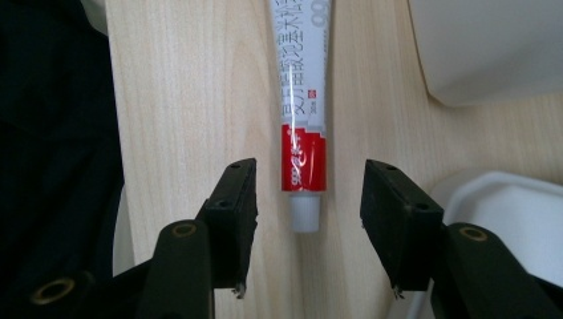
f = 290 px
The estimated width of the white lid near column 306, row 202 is 0.5 inches.
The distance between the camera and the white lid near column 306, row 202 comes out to 5.0 inches.
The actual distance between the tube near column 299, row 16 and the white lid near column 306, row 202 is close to 3.4 inches.
